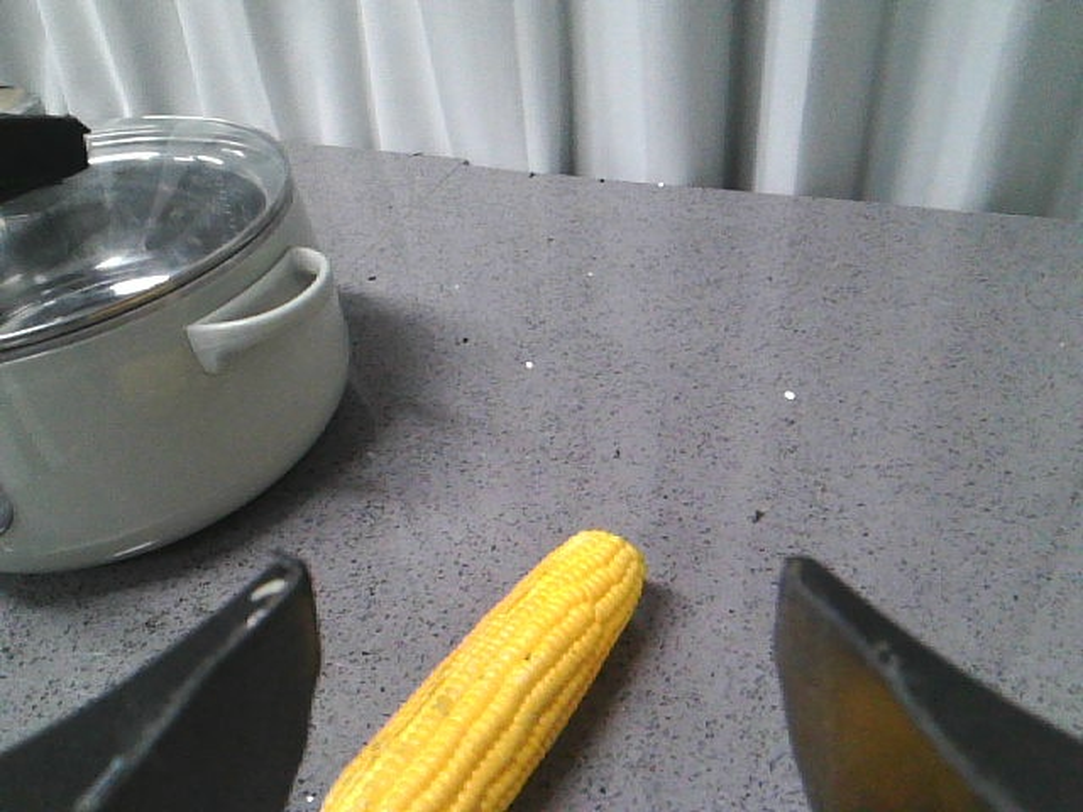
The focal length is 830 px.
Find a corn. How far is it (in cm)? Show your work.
Location: (461, 748)
Endpoints: (452, 655), (550, 743)
Apparent size = sqrt((550 - 452)^2 + (743 - 655)^2) = 132 px
Actual size: about 4.5 cm
Distance = focal length * actual size / apparent size = 830 * 4.5 / 132 = 28.3 cm
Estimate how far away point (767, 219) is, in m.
0.615
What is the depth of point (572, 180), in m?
0.694
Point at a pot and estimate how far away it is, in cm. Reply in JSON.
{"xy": [175, 345], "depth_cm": 34.6}
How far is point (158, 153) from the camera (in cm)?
48.0
